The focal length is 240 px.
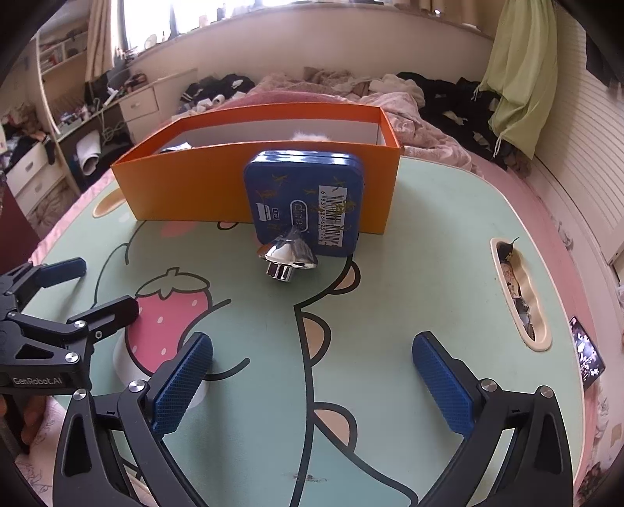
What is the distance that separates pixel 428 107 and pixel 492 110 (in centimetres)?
30.6

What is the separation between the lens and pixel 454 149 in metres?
0.508

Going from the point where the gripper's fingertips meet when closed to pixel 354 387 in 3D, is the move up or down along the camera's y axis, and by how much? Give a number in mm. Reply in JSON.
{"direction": "down", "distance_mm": 21}

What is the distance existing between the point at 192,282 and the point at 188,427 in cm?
9.2

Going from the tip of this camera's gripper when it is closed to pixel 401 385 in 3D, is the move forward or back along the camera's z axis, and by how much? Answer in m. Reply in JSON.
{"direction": "back", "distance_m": 0.028}

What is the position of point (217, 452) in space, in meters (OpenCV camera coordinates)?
(-0.044, 0.086, 0.080)

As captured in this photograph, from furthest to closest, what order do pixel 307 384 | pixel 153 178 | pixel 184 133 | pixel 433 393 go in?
pixel 184 133
pixel 153 178
pixel 307 384
pixel 433 393

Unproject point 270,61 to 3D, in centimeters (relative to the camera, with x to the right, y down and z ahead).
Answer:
(-23.4, -114.3, 97.9)

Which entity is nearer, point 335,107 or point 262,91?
point 335,107

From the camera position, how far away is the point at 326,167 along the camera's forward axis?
0.369 feet

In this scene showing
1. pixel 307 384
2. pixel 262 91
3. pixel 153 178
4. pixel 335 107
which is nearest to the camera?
pixel 307 384

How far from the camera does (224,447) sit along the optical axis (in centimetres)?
8.2

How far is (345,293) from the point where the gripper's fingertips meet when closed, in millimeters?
29

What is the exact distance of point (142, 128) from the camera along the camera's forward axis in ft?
3.439

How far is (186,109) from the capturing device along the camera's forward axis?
1.055 metres

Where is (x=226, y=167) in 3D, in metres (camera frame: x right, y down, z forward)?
(-0.057, -0.065, 0.144)

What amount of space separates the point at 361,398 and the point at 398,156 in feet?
0.419

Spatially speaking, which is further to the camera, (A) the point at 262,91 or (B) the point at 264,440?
(A) the point at 262,91

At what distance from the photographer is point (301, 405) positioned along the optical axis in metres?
0.098

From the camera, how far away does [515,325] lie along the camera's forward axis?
0.114 metres

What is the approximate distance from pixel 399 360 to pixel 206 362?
9.6 cm

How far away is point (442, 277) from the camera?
0.143m

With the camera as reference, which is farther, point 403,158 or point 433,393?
point 403,158

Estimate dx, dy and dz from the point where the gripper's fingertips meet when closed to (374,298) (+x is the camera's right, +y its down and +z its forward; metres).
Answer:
(0.035, -0.018, 0.006)

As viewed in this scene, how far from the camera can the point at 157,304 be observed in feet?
0.444

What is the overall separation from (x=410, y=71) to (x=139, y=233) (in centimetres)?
134.0
